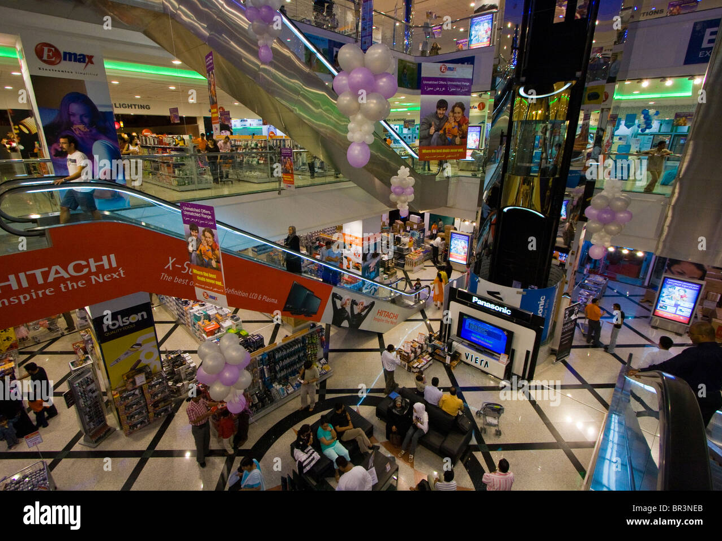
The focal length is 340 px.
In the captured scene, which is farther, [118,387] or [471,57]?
[471,57]

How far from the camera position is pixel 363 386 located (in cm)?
779

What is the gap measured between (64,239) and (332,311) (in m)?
4.99

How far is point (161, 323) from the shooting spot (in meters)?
10.6

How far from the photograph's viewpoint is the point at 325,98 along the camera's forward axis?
7530 millimetres

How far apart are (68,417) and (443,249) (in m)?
14.0

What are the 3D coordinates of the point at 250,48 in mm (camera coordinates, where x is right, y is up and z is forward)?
(-2197, 4421, 6843)

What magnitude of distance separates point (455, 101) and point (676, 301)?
8.84 m

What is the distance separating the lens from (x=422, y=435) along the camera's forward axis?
614cm

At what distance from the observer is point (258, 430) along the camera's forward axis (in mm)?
6620

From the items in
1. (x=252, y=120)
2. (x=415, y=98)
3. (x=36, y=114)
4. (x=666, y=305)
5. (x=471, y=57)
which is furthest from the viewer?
(x=252, y=120)

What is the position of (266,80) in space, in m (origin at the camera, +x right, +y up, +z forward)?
(-1.93, 3.87, 7.01)

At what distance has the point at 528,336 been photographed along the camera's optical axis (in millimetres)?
7700

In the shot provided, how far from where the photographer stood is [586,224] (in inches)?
336

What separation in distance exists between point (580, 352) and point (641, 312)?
4.22 m

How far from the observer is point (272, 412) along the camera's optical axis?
7.08 meters

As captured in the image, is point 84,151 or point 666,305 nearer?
point 84,151

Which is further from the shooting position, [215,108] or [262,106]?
[262,106]

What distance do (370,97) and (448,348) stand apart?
250 inches

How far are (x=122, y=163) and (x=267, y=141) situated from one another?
5.89m

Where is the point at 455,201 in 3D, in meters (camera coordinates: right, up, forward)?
(3.60, 2.61, 13.03)

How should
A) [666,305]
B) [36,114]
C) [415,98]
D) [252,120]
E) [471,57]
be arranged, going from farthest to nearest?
[252,120]
[415,98]
[471,57]
[666,305]
[36,114]

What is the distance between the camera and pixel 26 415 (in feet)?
20.7
